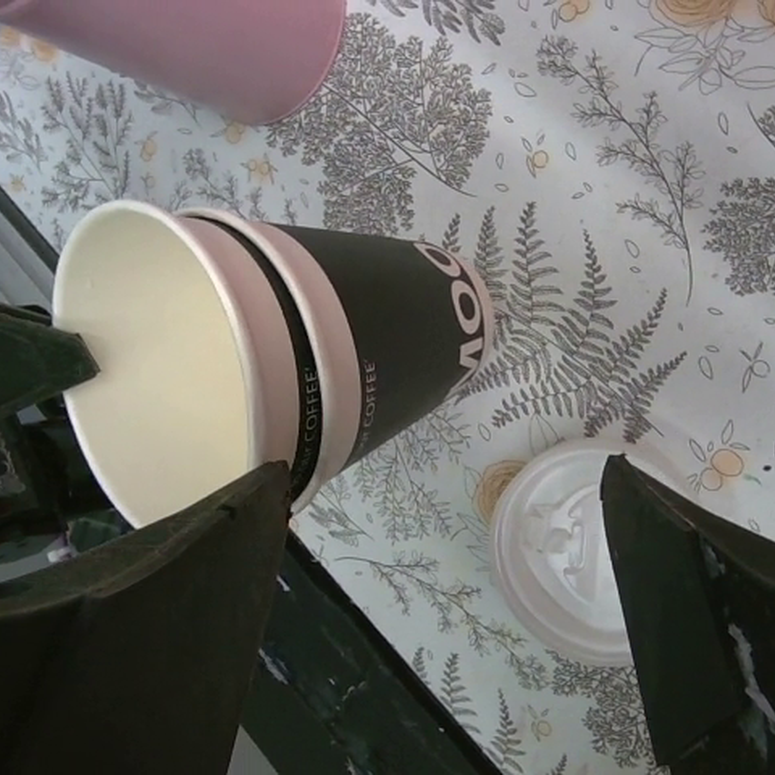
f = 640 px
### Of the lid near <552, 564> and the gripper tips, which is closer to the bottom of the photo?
the lid near <552, 564>

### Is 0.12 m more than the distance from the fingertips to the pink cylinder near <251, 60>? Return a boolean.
false

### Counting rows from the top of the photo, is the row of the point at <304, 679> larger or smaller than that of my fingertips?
larger

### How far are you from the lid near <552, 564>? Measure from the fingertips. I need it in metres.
0.147

